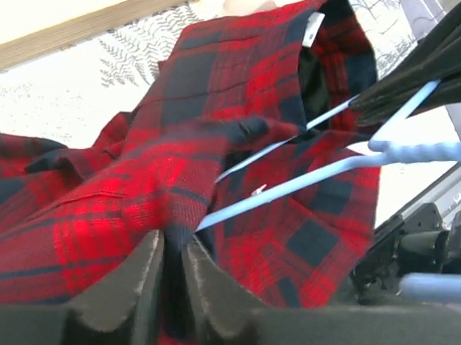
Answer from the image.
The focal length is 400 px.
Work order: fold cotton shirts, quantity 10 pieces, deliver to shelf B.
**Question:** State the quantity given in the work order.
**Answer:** The work order gives a quantity of 10 pieces.

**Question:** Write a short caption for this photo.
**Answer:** Gripper handling plaid fabric

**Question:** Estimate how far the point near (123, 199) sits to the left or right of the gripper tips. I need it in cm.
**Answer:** left by 2.0 centimeters

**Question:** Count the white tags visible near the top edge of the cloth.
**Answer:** One

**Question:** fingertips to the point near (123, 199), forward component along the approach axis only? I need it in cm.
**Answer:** 2.0 centimeters

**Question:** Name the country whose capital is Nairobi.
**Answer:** Kenya

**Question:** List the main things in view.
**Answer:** Red and dark blue checked cloth, light blue gripper fingers, black robot parts and a pale patterned surface.

